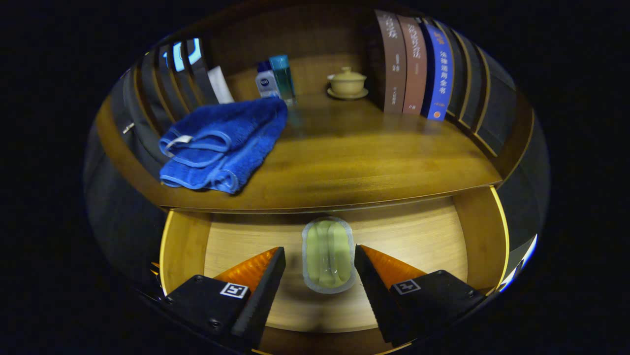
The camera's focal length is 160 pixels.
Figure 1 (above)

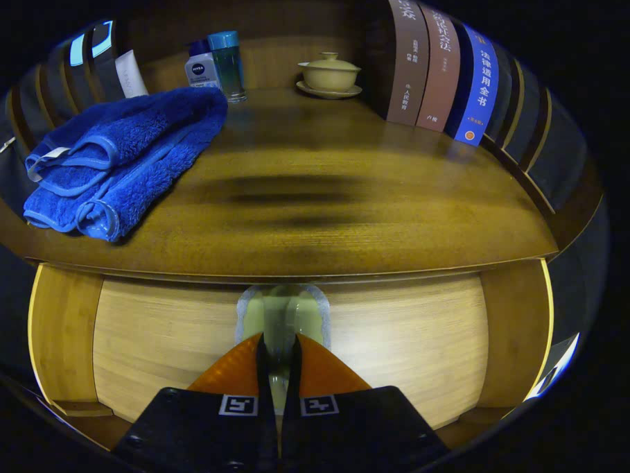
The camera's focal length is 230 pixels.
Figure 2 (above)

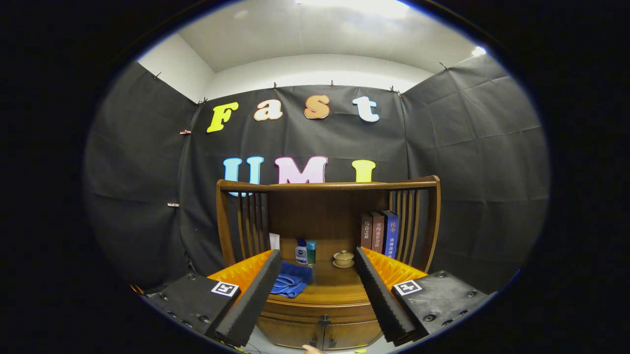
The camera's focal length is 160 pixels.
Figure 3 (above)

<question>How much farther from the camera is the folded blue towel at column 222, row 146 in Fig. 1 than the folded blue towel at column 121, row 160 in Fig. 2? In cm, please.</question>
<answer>6.2</answer>
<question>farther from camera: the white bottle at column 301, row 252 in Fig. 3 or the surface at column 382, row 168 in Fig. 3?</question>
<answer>surface at column 382, row 168 in Fig. 3</answer>
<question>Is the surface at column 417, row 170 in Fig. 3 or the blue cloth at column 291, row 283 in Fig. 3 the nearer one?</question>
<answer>blue cloth at column 291, row 283 in Fig. 3</answer>
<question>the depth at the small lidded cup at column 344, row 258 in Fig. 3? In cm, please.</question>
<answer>56.1</answer>
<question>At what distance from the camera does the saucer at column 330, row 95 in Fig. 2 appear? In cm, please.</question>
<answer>23.6</answer>
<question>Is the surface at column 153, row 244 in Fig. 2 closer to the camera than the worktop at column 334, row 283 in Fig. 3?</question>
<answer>yes</answer>
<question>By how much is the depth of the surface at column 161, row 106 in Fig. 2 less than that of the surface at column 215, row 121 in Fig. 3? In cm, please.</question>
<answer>100.6</answer>
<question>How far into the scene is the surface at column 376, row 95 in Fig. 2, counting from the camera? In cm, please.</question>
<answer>21.7</answer>
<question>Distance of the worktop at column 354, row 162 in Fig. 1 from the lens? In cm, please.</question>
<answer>17.1</answer>
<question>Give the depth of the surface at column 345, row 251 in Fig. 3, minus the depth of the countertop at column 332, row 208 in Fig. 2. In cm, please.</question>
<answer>47.2</answer>
